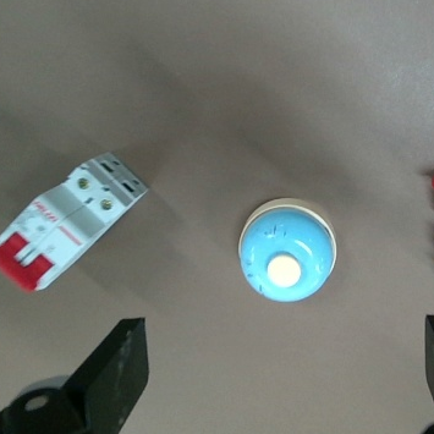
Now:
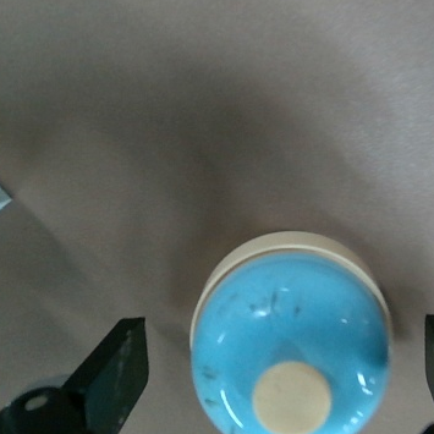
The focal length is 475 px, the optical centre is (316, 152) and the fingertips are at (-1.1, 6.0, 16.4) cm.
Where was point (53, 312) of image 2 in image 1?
[172, 241]
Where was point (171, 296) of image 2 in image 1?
[229, 229]
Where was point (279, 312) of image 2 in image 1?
[277, 235]
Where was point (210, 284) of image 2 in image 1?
[248, 223]
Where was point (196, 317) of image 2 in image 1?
[241, 238]
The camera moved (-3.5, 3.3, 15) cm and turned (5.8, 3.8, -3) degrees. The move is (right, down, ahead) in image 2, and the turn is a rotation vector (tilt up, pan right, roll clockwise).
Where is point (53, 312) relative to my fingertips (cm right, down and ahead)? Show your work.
Same point in image 1: (172, 241)
Lens distortion: small
Corrected for the turn = (172, 241) rotated by (-5.8, -3.8, 3) degrees = (127, 286)
Disparity in x = 127 - 53 = 74 px
Pixels from centre = 127 - 316 = -189 px
Depth = (focal length × move right - pixels from centre × move ahead) / disparity = (475 × (-3.5) - (-189) × 15) / 74 = (-1662.5 - (-2835)) / 74 = 1172.5 / 74 = 15.8 cm
Right of the camera = (x - centre x) × depth / focal length = (53 - 316) × 15.8 / 475 = -8.7 cm
Down from the camera = (y - centre y) × depth / focal length = (312 - 152) × 15.8 / 475 = 5.3 cm
From the fingertips = (right, down, depth) - fingertips = (-8.7, 5.3, 15.8) - (-1.1, 6.0, 16.4) = (-7.6, -0.7, -0.6) cm
Between the fingers? no
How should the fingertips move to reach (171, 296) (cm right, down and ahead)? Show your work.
Same point in image 1: (229, 229)
Lens distortion: small, but the shift is too small to rely on once the turn is undone
Estimated depth ≈ 15.6 cm
Right of the camera = (x - centre x) × depth / focal length = (171 - 316) × 15.6 / 475 = -4.8 cm
Down from the camera = (y - centre y) × depth / focal length = (296 - 152) × 15.6 / 475 = 4.7 cm
From the fingertips = (right, down, depth) - fingertips = (-4.8, 4.7, 15.6) - (-1.1, 6.0, 16.4) = (-3.7, -1.3, -0.8) cm
Between the fingers? maybe
